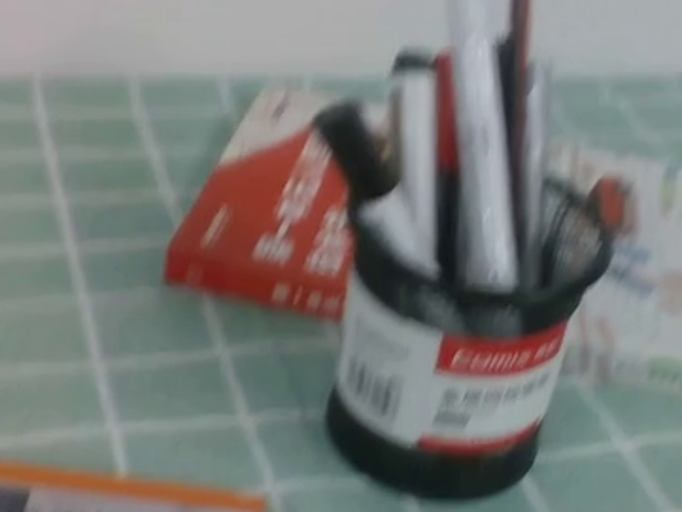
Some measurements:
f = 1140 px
the point at (x=435, y=193) vs the point at (x=104, y=114), which is further away -> point at (x=104, y=114)
the point at (x=259, y=497) vs the point at (x=265, y=361), which is further away -> point at (x=265, y=361)
the point at (x=40, y=212) vs the point at (x=443, y=395), which is further away -> point at (x=40, y=212)
distance from camera to the point at (x=272, y=452)? (Unit: millimetres) Digits only. -> 428
